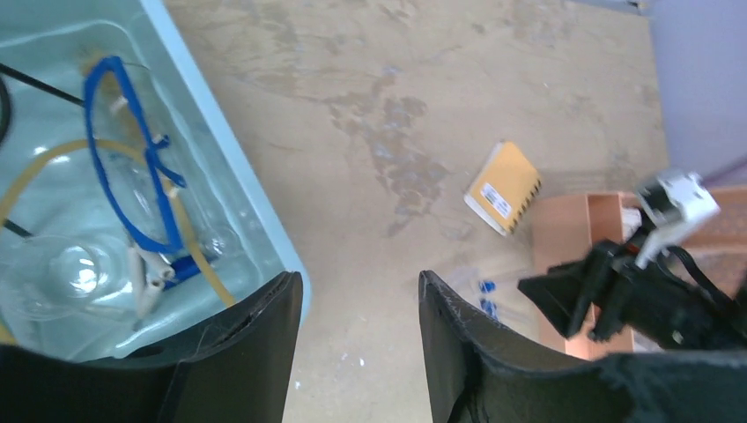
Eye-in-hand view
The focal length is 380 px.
> Please estimate the fingertips' distance from the tubing at (73, 145). A rough figure will do.
~27 cm
